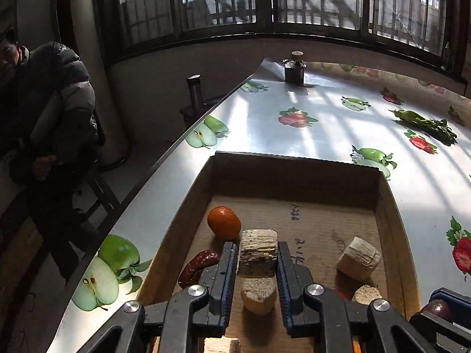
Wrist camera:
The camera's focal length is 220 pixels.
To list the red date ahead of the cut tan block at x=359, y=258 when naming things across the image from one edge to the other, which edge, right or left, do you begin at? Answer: Left.
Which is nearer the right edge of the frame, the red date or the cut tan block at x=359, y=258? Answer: The cut tan block.
